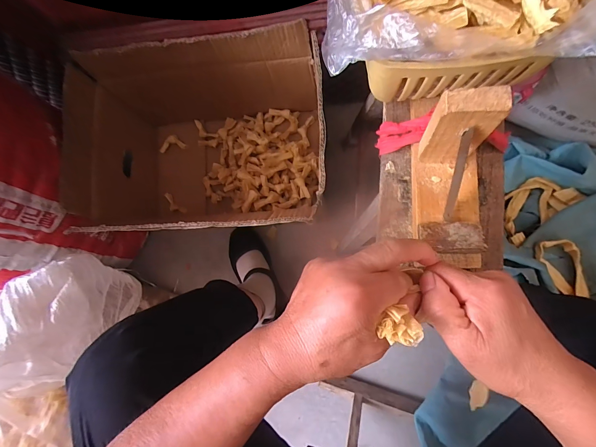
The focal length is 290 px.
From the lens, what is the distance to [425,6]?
0.796 feet

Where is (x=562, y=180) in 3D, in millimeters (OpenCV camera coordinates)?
(500, -81, 557)

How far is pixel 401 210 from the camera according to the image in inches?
12.74

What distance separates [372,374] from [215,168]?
575mm

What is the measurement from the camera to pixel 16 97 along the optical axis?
0.437 meters

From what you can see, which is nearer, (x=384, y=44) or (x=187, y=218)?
(x=384, y=44)

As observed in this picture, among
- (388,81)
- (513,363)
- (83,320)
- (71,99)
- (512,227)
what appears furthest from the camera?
(512,227)

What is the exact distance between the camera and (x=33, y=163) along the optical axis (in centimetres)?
43.9

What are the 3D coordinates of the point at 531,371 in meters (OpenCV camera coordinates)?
(0.147, 0.093, 0.185)

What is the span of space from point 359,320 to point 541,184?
61.6 centimetres

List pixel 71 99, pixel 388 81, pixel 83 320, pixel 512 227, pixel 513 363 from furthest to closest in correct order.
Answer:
pixel 512 227 → pixel 71 99 → pixel 83 320 → pixel 388 81 → pixel 513 363

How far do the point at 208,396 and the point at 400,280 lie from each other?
15.6 centimetres

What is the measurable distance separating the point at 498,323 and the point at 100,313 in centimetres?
50.7

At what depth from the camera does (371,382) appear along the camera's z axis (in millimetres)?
630

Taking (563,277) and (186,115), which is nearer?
(563,277)

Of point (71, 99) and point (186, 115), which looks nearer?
point (71, 99)

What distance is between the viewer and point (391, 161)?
33.1 centimetres

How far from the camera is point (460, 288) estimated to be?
8.21 inches

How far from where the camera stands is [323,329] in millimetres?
187

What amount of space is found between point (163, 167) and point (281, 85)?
0.356 meters

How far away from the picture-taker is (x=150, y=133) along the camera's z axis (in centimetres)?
71.4

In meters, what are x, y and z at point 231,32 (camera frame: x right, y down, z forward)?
(-0.106, -0.307, 0.473)

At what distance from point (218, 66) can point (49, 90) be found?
0.367 metres
